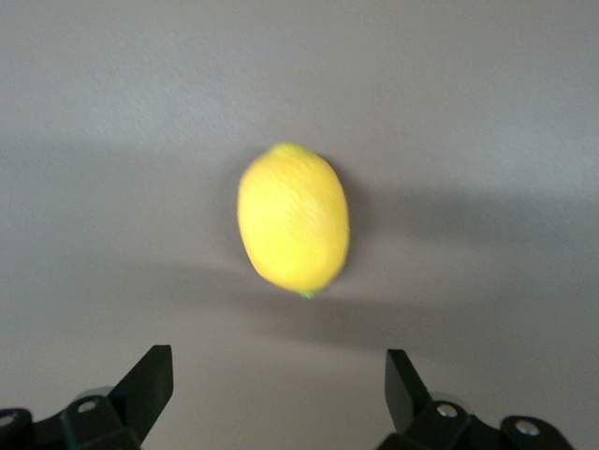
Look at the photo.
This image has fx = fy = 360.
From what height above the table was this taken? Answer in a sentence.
It's 242 millimeters up.
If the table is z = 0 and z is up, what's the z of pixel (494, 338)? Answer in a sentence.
It's 0 millimeters up.
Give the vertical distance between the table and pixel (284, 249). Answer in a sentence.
It's 59 millimeters up.
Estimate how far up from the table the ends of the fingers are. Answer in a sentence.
I'd estimate 93 millimeters.
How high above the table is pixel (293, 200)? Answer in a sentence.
Its height is 59 millimeters.
